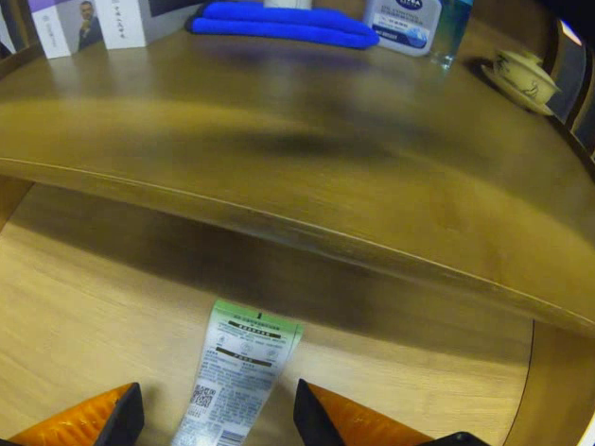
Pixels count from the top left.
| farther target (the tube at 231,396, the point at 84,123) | the tube at 231,396 |
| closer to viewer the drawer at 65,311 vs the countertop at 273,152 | the countertop |
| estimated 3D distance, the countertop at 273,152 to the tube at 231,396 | 14 cm |
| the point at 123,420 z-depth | 8 cm |
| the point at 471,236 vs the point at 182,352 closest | the point at 471,236 |
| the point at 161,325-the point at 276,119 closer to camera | the point at 276,119 |
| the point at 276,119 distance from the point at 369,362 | 16 cm |
